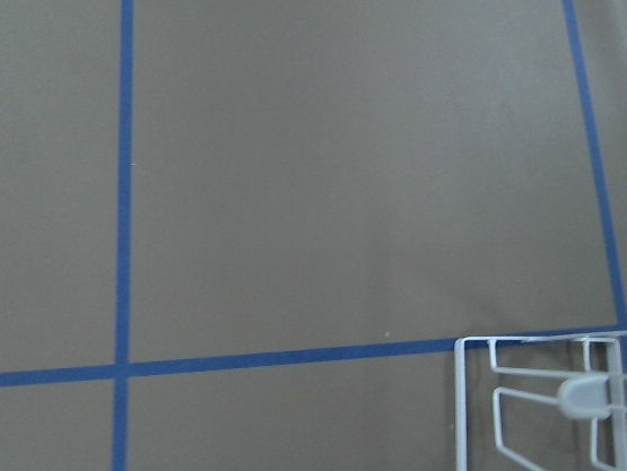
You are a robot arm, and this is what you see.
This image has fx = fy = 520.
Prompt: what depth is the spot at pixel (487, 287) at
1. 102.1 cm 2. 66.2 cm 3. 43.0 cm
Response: 3

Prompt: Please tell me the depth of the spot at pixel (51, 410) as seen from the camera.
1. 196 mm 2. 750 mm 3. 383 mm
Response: 3

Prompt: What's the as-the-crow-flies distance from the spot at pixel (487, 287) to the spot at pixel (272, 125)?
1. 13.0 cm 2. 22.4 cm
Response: 2

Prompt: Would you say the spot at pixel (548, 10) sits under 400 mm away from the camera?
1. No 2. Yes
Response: 1

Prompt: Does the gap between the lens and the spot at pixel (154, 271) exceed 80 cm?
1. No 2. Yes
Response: 1

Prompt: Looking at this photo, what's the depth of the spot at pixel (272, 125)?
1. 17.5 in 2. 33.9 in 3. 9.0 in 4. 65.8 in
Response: 1

